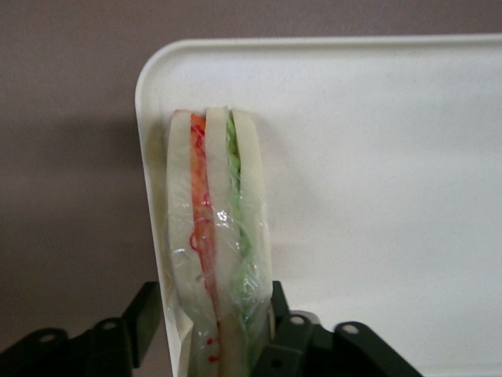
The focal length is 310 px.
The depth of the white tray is 20 centimeters.
